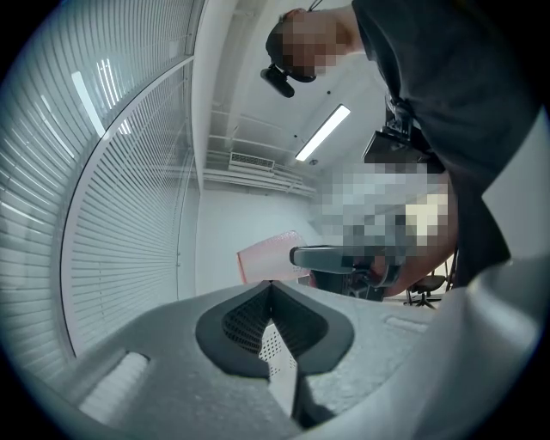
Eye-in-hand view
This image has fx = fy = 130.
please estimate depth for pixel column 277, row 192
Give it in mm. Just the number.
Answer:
3329
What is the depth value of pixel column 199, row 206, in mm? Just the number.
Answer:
2427
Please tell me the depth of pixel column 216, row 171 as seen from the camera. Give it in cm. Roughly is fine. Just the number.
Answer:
227
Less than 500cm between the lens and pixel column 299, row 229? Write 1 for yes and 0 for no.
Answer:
1
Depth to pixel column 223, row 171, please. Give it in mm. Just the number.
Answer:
2326
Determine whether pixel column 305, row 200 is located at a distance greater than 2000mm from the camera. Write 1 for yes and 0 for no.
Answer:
1
